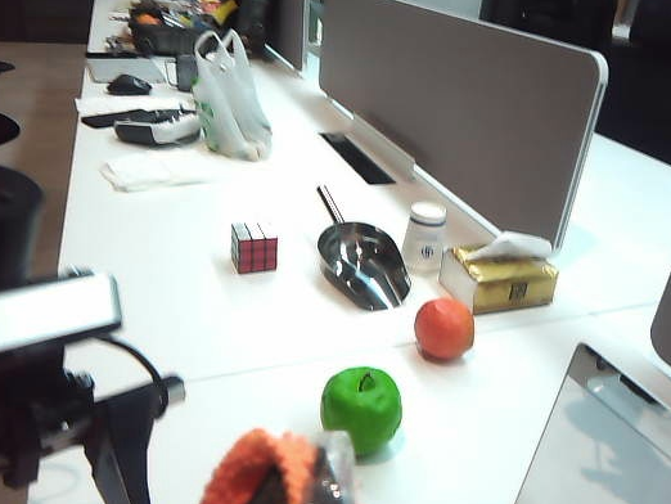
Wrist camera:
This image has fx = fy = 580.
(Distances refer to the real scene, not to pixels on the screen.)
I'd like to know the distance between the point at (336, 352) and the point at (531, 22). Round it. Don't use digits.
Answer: three hundred sixteen centimetres
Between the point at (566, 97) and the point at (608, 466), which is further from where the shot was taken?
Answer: the point at (566, 97)
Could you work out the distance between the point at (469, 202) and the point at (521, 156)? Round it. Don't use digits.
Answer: eighteen centimetres
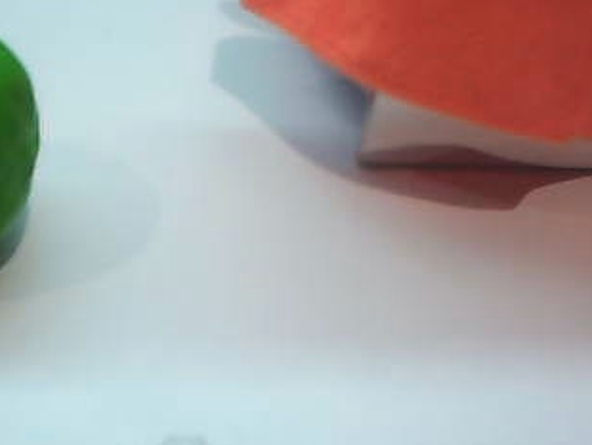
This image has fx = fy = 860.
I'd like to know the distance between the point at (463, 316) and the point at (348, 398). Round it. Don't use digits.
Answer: six centimetres
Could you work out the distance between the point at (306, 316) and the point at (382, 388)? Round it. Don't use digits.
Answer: three centimetres
